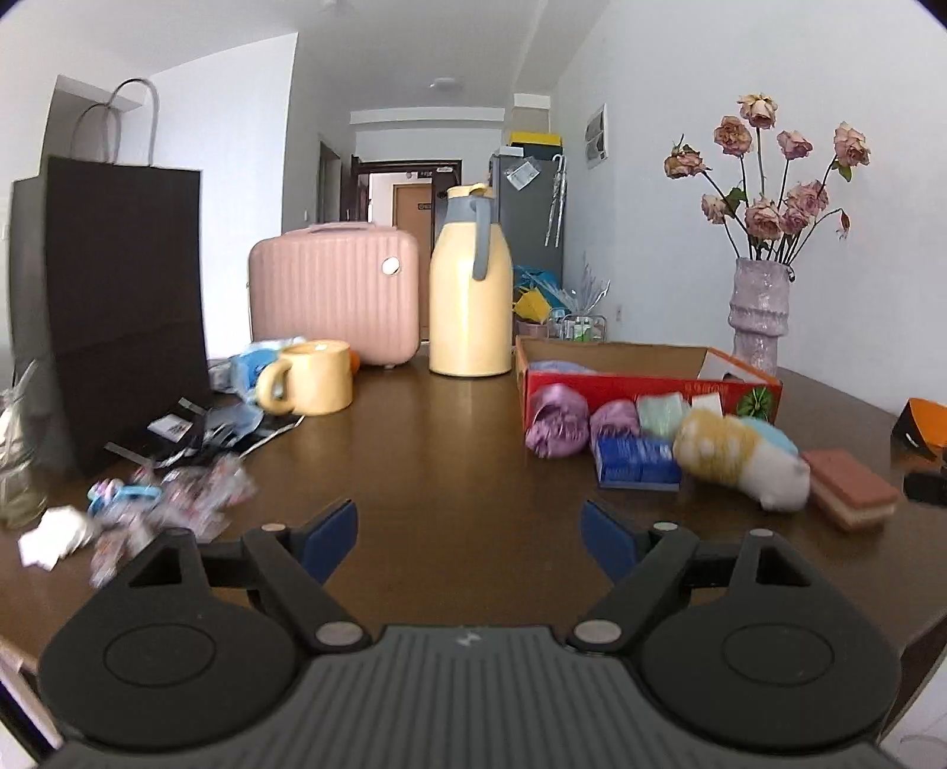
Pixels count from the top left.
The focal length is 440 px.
[request] Which way, right or left, is the correct direction to pan the camera to centre the pink case at pixel [320, 281]? Format: JSON
[reply] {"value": "left"}
[request] If things can only be pushed leftward in the camera's view, which of the yellow mug or the flower vase should be pushed to widen the gap between them? Format: JSON
[reply] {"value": "the yellow mug"}
[request] Picture this frame reflected across its horizontal center line. On which side of the yellow mug, right or left, does the flower vase land? Format: JSON
[reply] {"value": "right"}
[request] Would the centre of the photo get closer to the red cardboard box at pixel [747, 393] if the red cardboard box at pixel [747, 393] were nudged slightly leftward? Format: JSON
[reply] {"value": "yes"}
